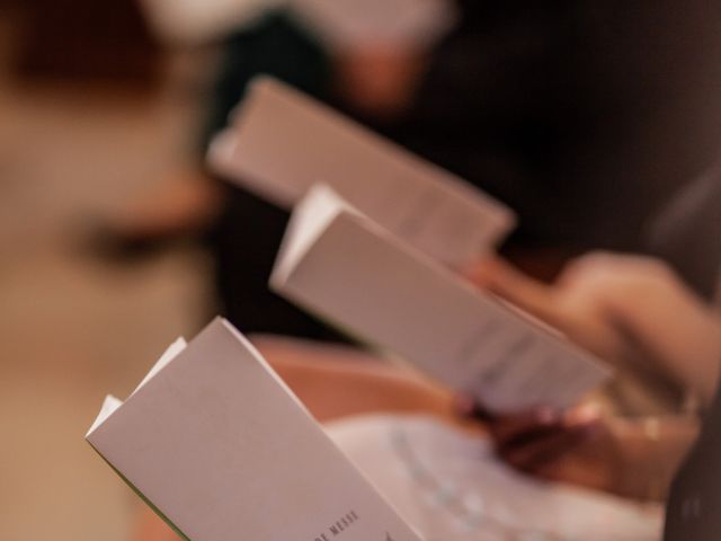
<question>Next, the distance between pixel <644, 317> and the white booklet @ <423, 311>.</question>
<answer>Straight line: 296mm.</answer>
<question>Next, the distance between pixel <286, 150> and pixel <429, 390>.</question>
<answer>Straight line: 211mm.</answer>
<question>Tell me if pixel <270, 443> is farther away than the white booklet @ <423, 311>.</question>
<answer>No.</answer>
